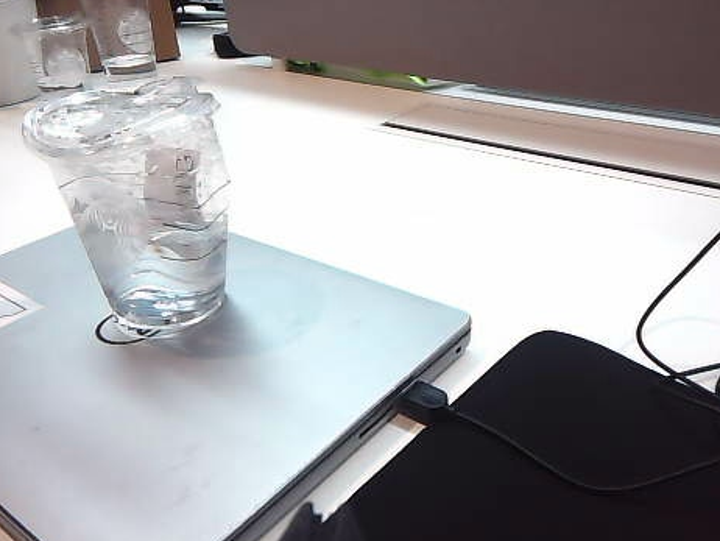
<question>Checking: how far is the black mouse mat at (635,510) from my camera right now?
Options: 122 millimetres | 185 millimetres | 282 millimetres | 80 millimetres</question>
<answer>282 millimetres</answer>
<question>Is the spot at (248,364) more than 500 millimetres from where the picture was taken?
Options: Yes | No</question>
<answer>No</answer>
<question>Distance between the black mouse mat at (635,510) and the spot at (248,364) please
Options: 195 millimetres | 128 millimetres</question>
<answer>195 millimetres</answer>
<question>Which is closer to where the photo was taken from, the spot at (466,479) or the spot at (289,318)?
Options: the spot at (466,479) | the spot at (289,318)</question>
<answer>the spot at (466,479)</answer>
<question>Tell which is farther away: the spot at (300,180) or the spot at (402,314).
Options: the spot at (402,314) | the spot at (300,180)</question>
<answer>the spot at (300,180)</answer>
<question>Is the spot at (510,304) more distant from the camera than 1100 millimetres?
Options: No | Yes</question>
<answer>No</answer>
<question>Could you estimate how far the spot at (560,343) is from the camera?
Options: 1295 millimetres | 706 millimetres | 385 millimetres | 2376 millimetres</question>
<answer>385 millimetres</answer>
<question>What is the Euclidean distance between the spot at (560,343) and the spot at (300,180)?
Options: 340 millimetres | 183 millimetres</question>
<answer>340 millimetres</answer>
